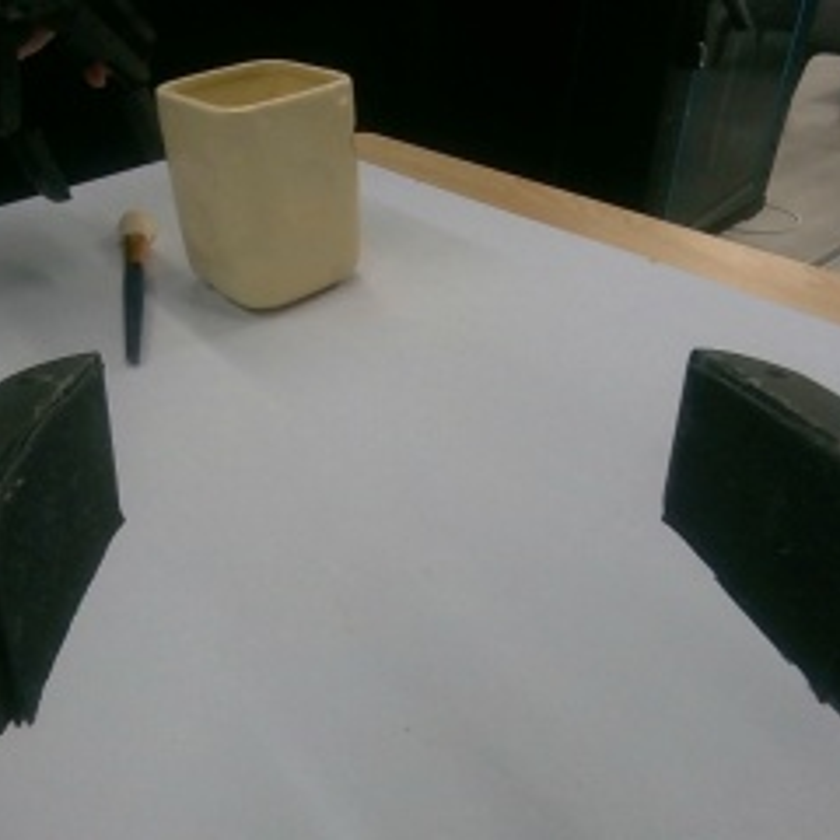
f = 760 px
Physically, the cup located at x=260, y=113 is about 14 centimeters in length.
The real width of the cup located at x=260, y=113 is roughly 10 centimeters.
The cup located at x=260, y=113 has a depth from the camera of 35 centimeters.
